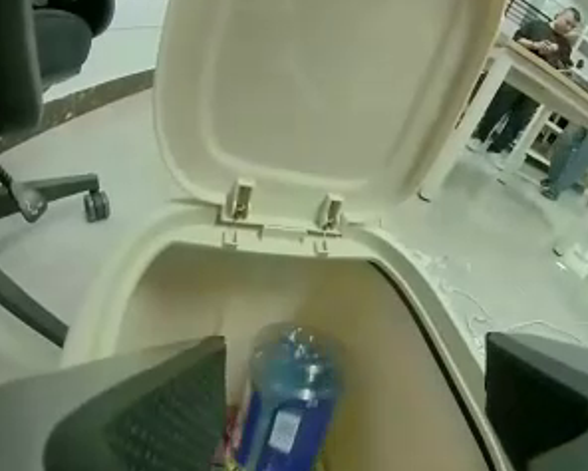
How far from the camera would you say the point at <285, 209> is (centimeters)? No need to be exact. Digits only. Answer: 21
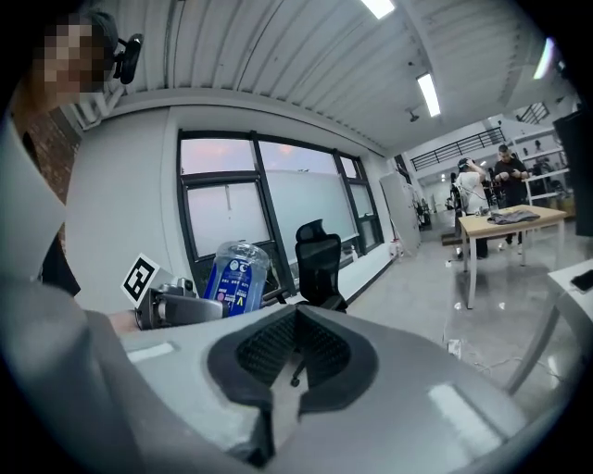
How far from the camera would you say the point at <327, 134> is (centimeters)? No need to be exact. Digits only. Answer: 208
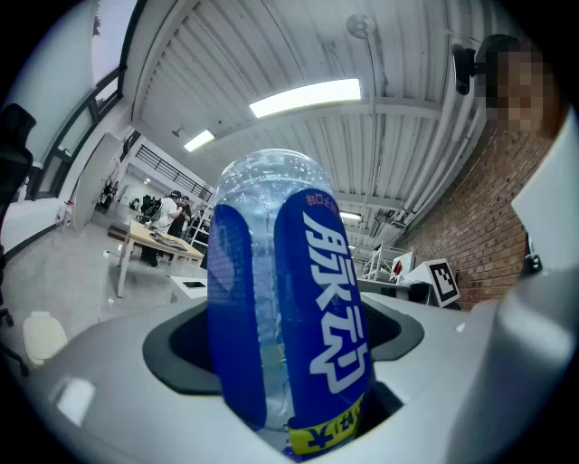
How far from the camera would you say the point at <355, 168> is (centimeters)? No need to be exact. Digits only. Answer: 209
